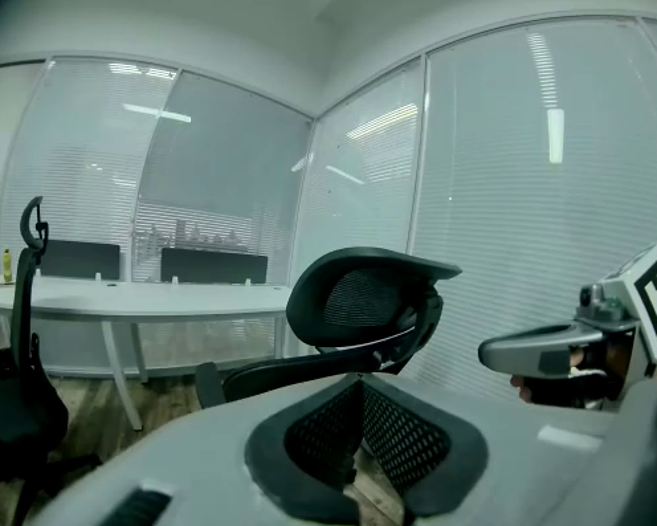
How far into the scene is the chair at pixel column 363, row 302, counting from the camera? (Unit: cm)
approximately 29 centimetres
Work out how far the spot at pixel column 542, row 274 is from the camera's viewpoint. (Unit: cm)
approximately 43 centimetres
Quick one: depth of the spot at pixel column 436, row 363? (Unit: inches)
approximately 28 inches
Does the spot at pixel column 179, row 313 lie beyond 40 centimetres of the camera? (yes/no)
yes
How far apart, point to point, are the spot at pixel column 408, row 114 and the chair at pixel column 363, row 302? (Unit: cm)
approximately 118 centimetres
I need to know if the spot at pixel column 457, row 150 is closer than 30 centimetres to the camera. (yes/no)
no
